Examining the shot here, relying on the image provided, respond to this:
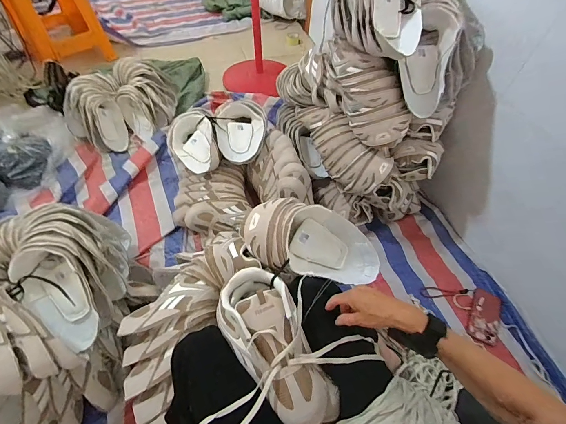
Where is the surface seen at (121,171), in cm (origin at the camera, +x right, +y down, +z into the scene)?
(-62.0, -15.7, 114.5)

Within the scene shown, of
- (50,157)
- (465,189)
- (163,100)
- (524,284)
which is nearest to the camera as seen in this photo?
(524,284)

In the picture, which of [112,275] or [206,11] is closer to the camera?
[112,275]

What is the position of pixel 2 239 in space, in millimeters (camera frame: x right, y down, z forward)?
(-701, 68, 746)

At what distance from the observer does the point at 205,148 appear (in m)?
1.031

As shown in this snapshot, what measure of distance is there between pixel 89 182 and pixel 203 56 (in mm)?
1015

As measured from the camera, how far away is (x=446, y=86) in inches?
28.71

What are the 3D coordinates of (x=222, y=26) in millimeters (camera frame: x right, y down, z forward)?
(-375, -1153, 1854)

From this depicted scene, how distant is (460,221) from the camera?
1017 millimetres

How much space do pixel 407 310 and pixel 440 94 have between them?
55.3cm

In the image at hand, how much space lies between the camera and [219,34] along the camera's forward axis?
6.008 ft

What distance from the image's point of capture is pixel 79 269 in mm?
662

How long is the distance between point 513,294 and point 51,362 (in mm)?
1137

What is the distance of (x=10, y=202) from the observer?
40.11 inches

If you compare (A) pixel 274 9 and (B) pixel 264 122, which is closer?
(B) pixel 264 122

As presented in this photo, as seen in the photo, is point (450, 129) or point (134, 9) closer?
point (450, 129)

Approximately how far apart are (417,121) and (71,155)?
1.277m

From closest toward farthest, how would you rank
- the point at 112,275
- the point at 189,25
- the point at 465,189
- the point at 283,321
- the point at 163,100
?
the point at 283,321 < the point at 112,275 < the point at 465,189 < the point at 163,100 < the point at 189,25

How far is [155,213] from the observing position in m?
1.073

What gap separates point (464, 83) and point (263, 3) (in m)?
1.658

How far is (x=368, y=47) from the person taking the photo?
68.7cm

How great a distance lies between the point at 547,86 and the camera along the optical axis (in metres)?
0.729

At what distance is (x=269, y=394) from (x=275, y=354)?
64 mm
